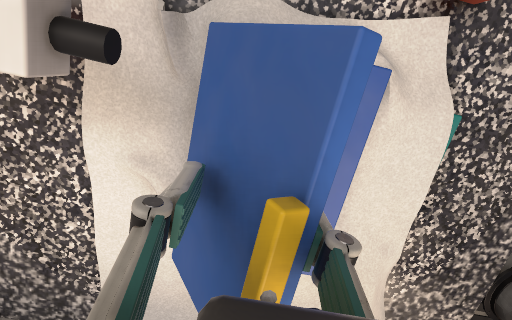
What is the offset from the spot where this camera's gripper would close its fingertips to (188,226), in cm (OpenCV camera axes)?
(-4.7, 2.7, 5.1)

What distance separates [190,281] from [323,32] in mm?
196

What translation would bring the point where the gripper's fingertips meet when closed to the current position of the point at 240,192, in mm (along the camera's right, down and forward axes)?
(-3, -7, -11)

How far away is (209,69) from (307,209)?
126mm

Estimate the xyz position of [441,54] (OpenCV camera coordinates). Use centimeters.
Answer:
(17.5, -9.9, 26.4)

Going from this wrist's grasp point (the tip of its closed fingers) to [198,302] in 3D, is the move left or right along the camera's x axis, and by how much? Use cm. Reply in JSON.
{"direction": "left", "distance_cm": 3.6}

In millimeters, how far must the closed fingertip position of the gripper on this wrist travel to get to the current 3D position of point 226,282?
51

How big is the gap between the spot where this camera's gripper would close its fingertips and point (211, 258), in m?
0.051

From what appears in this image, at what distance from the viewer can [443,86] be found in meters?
0.270

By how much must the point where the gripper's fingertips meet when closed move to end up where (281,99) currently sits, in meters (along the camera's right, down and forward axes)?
(0.018, -0.054, -0.040)

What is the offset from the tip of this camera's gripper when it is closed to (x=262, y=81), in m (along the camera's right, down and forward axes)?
(0.009, -0.066, -0.028)

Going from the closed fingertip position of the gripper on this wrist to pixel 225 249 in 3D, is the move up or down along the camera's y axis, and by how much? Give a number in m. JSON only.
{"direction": "down", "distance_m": 0.030}

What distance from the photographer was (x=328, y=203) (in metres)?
0.250

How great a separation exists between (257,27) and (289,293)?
0.448 feet

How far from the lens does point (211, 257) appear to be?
18.9 cm

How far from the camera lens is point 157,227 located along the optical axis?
0.352 feet

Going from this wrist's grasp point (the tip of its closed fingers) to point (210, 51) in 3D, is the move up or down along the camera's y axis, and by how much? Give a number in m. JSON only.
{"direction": "up", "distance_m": 0.100}

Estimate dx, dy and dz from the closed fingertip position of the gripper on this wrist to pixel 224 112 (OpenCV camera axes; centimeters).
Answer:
(-1.4, -5.5, 0.5)

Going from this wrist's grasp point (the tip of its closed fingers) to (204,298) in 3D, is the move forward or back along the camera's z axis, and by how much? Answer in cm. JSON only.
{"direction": "forward", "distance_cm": 2.6}

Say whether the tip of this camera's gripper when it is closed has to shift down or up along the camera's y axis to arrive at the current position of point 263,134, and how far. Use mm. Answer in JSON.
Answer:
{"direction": "up", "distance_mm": 39}
